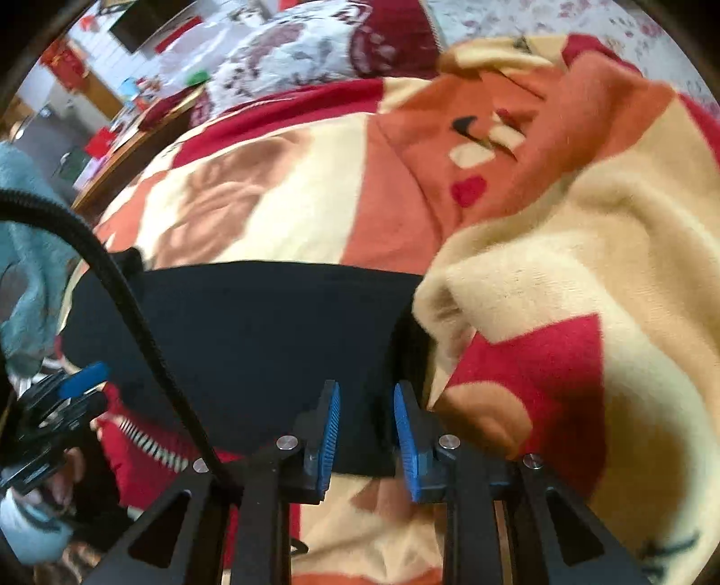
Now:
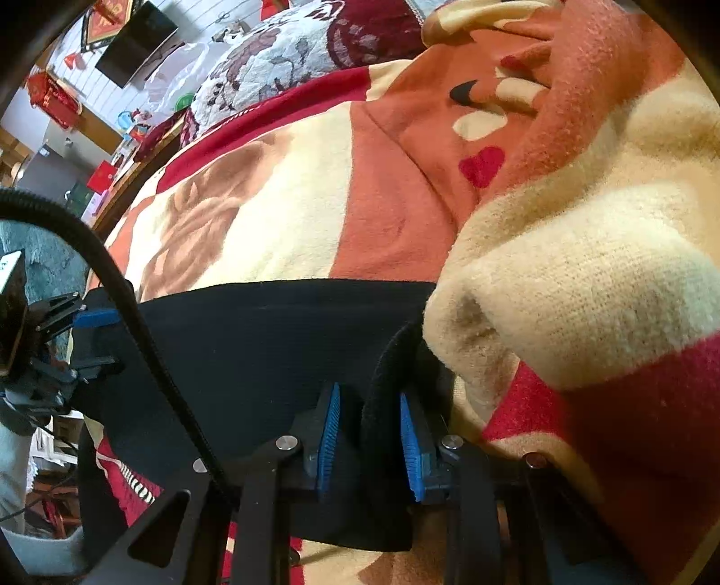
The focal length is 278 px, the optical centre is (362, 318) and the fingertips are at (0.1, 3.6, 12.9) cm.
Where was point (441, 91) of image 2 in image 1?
[445, 116]
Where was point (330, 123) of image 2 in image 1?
[347, 132]
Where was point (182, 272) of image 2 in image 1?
[203, 246]
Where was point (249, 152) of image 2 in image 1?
[272, 146]
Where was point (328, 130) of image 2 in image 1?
[345, 138]
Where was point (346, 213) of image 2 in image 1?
[356, 213]
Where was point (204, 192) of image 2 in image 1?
[225, 176]
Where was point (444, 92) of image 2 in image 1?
[448, 120]
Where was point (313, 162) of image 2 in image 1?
[330, 164]
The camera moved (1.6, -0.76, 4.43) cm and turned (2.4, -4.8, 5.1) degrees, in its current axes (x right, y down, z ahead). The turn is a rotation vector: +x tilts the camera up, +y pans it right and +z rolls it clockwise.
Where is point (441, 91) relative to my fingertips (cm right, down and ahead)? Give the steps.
In image 1: (445, 116)
Lens distortion: too large to triangulate
Depth by eye ≈ 16.3 cm
Right of the camera ≈ 6.5 cm
Down from the camera ≈ -18.7 cm
Offset = (right, down, depth) − fingertips = (6.5, -18.7, 16.3) − (0.1, 3.6, 12.9) = (6.4, -22.3, 3.4) cm
Would closing now pinch that exact spot? no
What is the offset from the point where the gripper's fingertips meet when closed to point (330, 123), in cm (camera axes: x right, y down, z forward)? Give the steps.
In image 1: (347, 132)
Lens distortion: too large to triangulate
Depth by eye ≈ 18.9 cm
Right of the camera ≈ -2.7 cm
Down from the camera ≈ -16.3 cm
Offset = (right, down, depth) − fingertips = (-2.7, -16.3, 18.9) − (0.1, 3.6, 12.9) = (-2.8, -19.9, 6.0) cm
Would closing now pinch that exact spot? no
